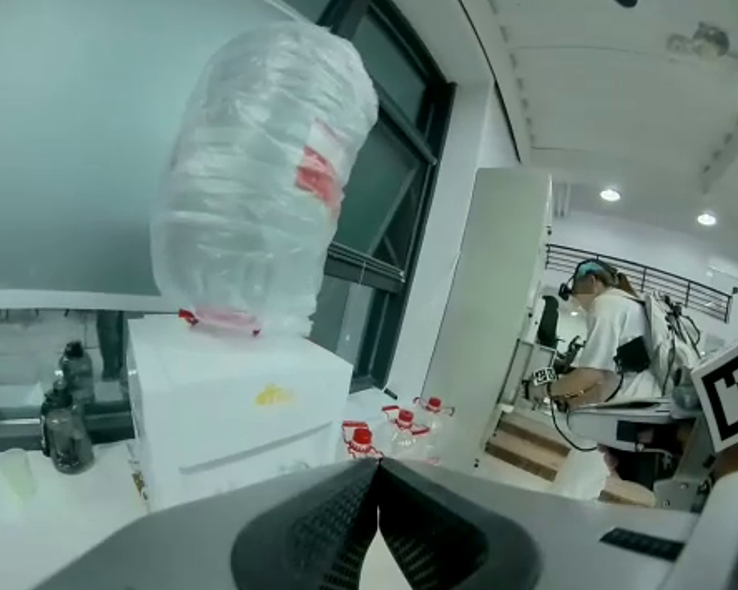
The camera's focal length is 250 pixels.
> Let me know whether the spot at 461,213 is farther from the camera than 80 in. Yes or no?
no
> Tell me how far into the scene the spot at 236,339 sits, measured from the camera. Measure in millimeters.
317 mm
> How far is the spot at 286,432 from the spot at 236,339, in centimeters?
14.7 cm
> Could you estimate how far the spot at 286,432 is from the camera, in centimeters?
30.6 cm
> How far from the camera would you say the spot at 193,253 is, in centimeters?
25.1 cm
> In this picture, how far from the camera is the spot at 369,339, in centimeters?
165.8 cm
